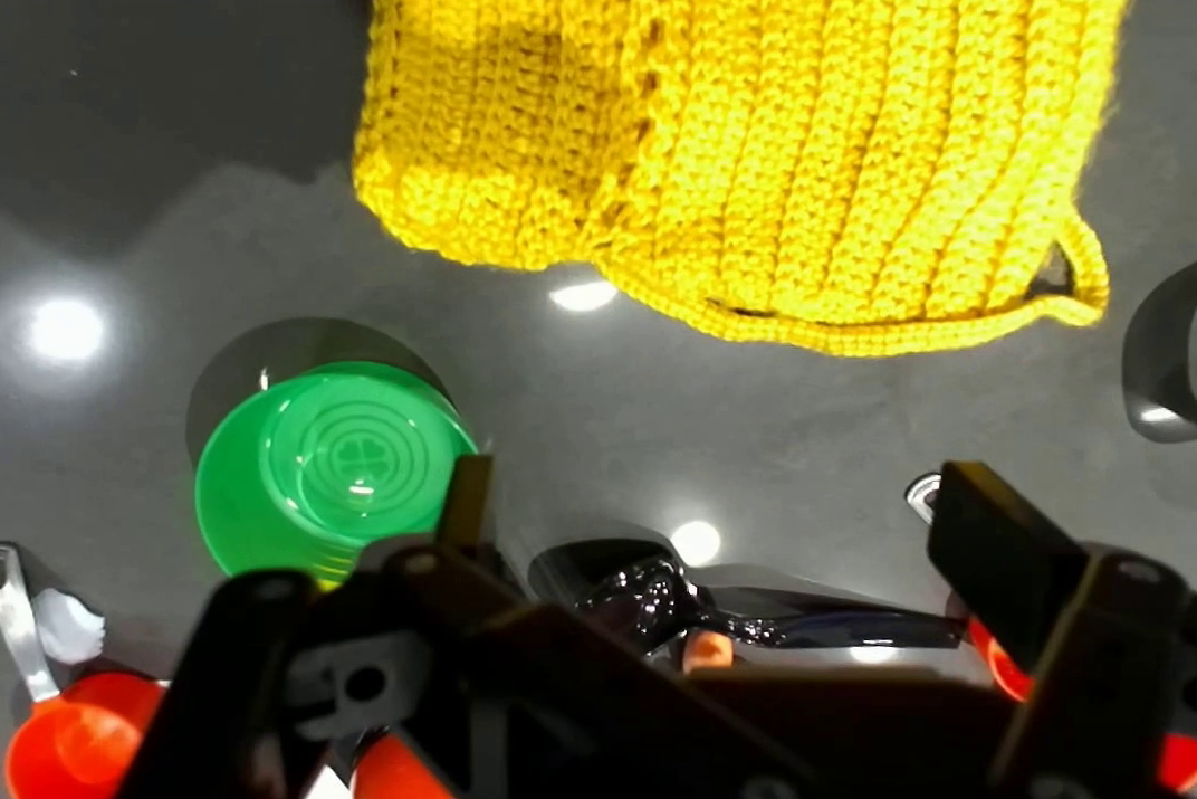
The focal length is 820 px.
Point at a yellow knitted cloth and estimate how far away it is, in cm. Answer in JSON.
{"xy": [797, 158], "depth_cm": 31.7}
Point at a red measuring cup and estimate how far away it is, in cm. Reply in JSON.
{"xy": [73, 747], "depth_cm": 42.2}
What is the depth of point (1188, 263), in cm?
36.5
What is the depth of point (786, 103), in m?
0.304
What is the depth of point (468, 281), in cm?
34.7
